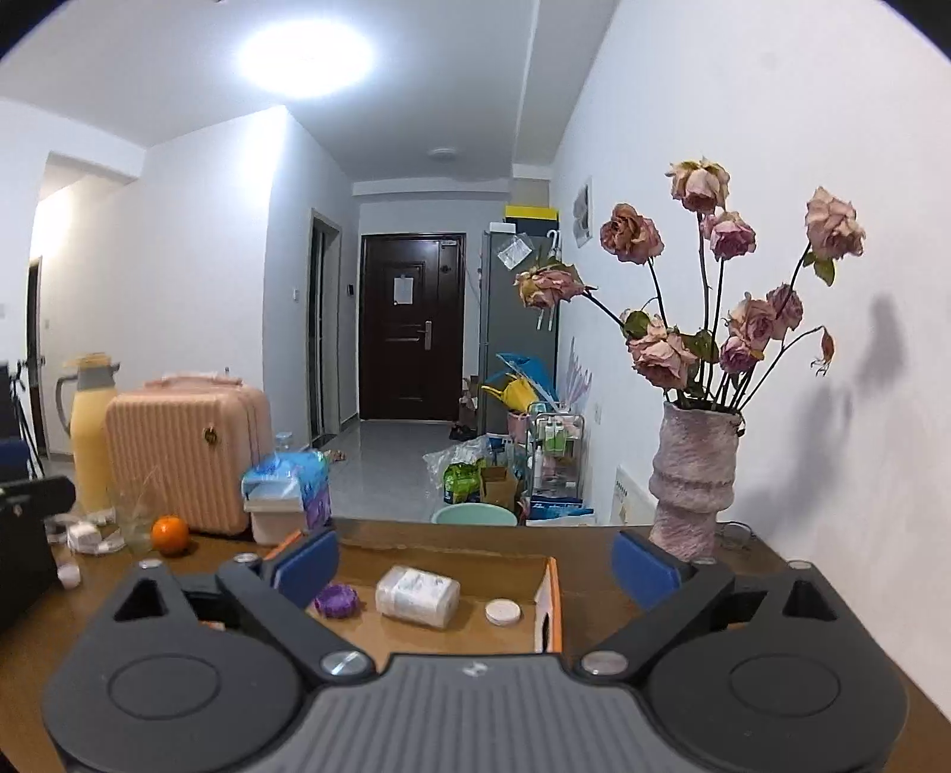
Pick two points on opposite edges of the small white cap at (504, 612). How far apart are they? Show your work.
Real span ~ 4.4 cm
Endpoints: (484, 612), (522, 612)
Span in the image = 522 - 484 = 38 px
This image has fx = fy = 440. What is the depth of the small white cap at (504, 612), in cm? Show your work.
Distance from the camera = focal length * real span / span in the image = 440 * 4.4 / 38 = 50.9 cm
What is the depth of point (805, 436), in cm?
56.9
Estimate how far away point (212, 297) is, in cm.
253.3
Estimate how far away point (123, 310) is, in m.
2.512
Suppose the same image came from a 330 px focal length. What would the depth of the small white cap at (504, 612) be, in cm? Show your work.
Distance from the camera = focal length * real span / span in the image = 330 * 4.4 / 38 = 38.2 cm
